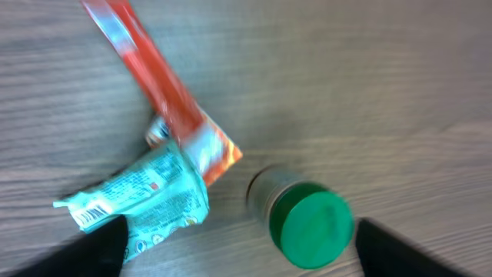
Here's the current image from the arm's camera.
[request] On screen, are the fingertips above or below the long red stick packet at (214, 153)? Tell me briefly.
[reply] The fingertips appear below the long red stick packet at (214, 153) in the photo.
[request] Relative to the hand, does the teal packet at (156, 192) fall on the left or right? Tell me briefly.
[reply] Going by the photo, left.
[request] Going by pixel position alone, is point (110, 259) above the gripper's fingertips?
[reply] No.
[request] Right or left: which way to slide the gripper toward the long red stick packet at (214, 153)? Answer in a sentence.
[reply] I'd say left.
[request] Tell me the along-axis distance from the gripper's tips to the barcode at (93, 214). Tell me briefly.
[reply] 84 millimeters in the pointing direction.
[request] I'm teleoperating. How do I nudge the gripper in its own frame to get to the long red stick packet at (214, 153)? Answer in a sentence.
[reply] Move the gripper 27 millimeters left, 34 millimeters down and 125 millimeters forward.
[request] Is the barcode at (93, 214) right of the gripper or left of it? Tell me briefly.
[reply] Hmm, left.
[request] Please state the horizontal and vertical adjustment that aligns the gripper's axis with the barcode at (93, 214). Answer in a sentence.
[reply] Aligning the claw with the barcode at (93, 214) in the end effector's frame takes 122 millimeters left and 69 millimeters down.
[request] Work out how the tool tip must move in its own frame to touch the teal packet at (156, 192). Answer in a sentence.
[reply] In the gripper frame, the offset from the fingertips to the teal packet at (156, 192) is 71 millimeters left, 53 millimeters down and 92 millimeters forward.
